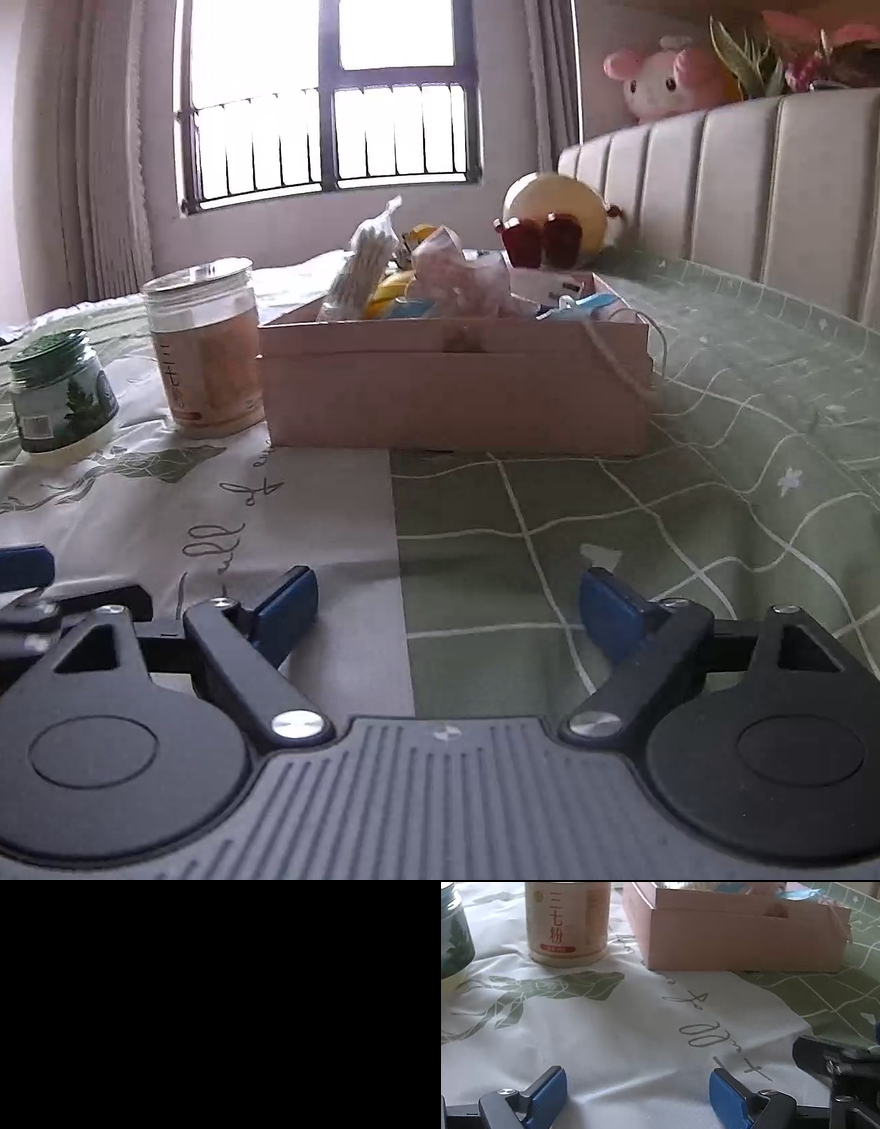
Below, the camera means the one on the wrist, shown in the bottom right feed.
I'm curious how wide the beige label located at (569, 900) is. Roughly 7 cm
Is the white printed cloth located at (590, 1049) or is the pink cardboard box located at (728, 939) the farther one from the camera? The pink cardboard box
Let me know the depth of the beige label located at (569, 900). Roughly 25 cm
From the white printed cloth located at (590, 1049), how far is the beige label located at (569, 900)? Roughly 12 cm
